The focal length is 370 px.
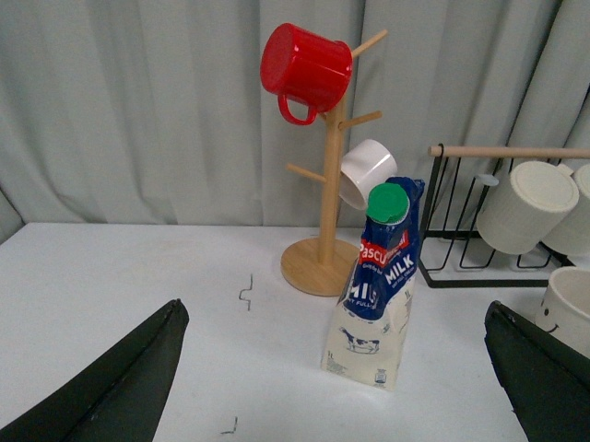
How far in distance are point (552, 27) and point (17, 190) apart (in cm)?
78.6

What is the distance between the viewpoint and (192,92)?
18.77 inches

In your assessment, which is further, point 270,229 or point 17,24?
point 270,229

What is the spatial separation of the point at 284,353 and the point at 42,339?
0.891 ft

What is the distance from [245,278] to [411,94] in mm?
332

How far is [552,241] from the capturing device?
0.472 metres

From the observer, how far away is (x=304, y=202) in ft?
1.929

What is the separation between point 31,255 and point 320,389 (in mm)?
465

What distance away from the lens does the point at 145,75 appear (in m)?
0.471

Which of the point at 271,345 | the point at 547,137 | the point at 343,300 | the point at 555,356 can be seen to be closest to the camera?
the point at 555,356

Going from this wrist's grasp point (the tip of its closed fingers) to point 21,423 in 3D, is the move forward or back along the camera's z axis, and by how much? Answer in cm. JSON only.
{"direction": "back", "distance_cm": 4.2}

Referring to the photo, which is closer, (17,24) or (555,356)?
(555,356)

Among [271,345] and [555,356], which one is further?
[271,345]

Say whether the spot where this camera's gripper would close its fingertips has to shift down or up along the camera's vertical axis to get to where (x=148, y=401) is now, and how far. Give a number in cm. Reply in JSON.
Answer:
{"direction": "down", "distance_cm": 1.7}

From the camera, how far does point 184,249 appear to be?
564 millimetres

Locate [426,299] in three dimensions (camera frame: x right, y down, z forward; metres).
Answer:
(0.173, 0.097, 0.483)

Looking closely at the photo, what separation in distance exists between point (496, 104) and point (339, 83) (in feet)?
0.875

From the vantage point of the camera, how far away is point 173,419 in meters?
0.333

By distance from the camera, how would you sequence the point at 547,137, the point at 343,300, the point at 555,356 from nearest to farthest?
the point at 555,356 < the point at 343,300 < the point at 547,137

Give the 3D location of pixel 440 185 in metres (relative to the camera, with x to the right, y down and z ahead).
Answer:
(0.214, -0.060, 0.541)

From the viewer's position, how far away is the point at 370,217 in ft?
0.928

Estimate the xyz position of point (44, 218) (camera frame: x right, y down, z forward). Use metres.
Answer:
(-0.419, -0.013, 0.611)

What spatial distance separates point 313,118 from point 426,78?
18.6 centimetres

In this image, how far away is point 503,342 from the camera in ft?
0.302

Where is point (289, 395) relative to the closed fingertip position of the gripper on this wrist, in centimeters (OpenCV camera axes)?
(-1.4, 14.4, 25.7)

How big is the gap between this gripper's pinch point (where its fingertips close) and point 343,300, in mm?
229

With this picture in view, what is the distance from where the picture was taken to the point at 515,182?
421mm
